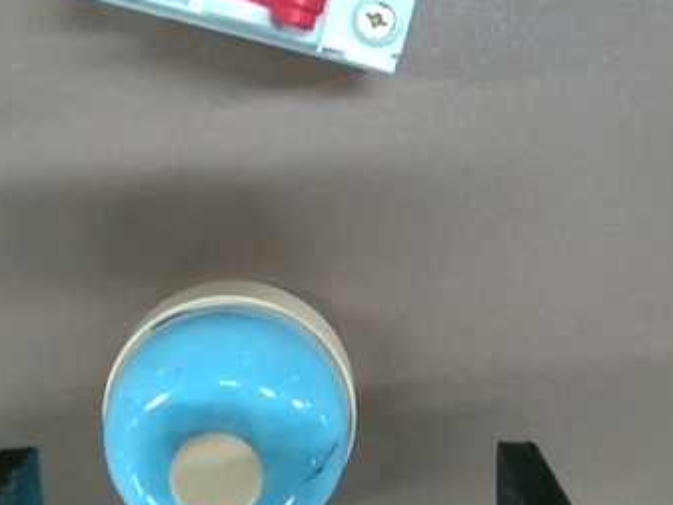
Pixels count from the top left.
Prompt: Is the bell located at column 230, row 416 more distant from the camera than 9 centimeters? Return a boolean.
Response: true

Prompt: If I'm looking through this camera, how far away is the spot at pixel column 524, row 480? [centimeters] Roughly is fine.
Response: 14 centimeters

